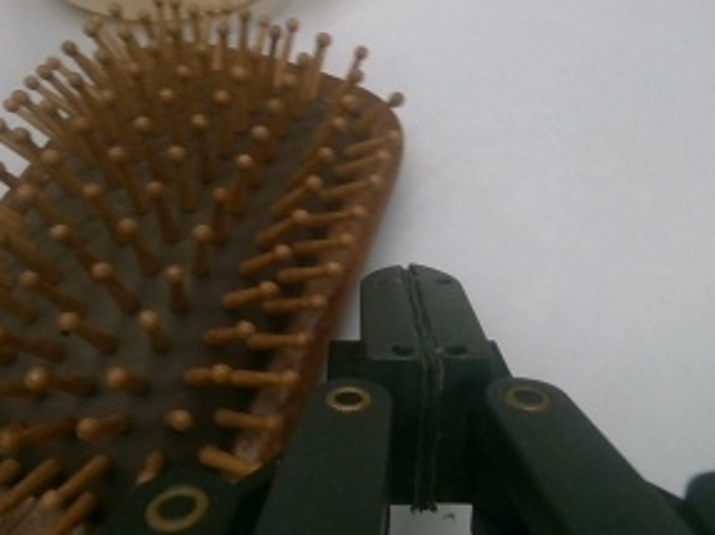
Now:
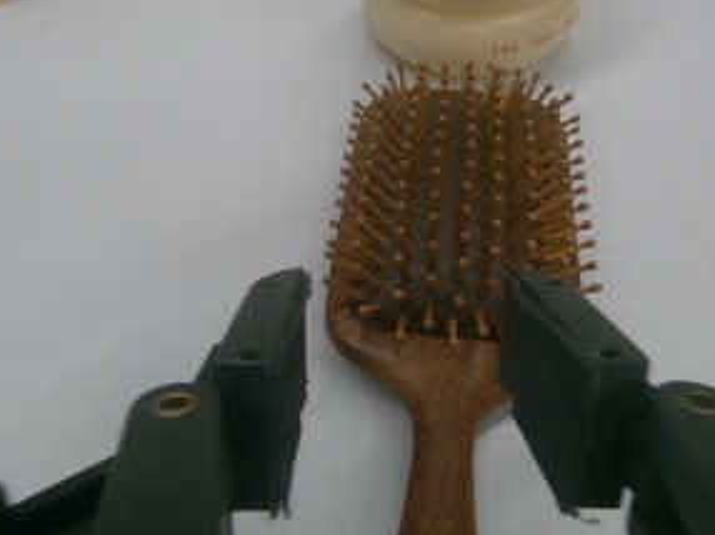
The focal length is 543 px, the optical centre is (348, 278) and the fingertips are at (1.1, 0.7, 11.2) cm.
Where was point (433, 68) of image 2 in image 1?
[128, 13]
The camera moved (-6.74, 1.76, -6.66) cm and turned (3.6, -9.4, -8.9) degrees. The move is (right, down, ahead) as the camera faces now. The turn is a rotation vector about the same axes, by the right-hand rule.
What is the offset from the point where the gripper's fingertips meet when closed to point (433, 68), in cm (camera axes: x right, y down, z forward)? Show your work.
Same point in image 1: (128, 13)
Lens distortion: small
Corrected for the turn = (128, 13) rotated by (-3.6, 9.4, 8.9) degrees = (268, 43)
Parallax in x = 268 − 433 = -165 px
Pixels from centre = 268 − 348 = -80 px
Depth = (focal length × move right − pixels from centre × move ahead) / parallax = (543 × (-6.74) − (-80) × (-6.66)) / (-165) = (-3659.82 − 532.8) / (-165) = -4192.62 / (-165) = 25.4 cm
Right of the camera = (x − centre x) × depth / focal length = (433 − 348) × 25.4 / 543 = 4.0 cm
Down from the camera = (y − centre y) × depth / focal length = (68 − 278) × 25.4 / 543 = -9.8 cm
From the fingertips = (right, down, depth) − fingertips = (4.0, -9.8, 25.4) − (1.1, 0.7, 11.2) = (2.9, -10.5, 14.2) cm
Between the fingers? no
